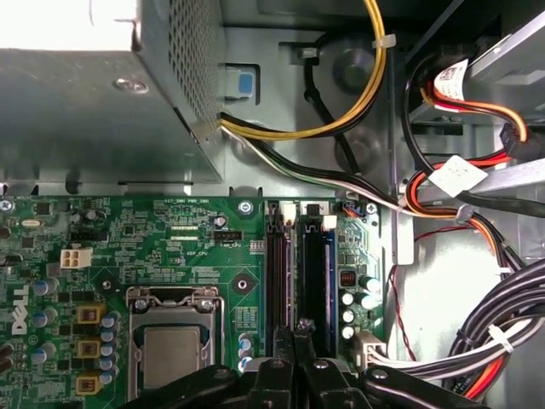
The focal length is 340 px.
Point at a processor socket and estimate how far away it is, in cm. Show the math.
Location: (174, 353)
Endpoints: (128, 343), (223, 342)
Size in the image = √((223 - 128)² + (343 - 342)²) = 95 px
Actual size ≈ 5.0 cm
Depth = focal length × actual size / size in the image = 340 × 5.0 / 95 = 17.9 cm
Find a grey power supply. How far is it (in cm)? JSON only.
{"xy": [94, 110], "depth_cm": 7.8}
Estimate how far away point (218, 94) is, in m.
0.17
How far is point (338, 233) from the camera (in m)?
0.20
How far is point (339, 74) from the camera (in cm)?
21.2
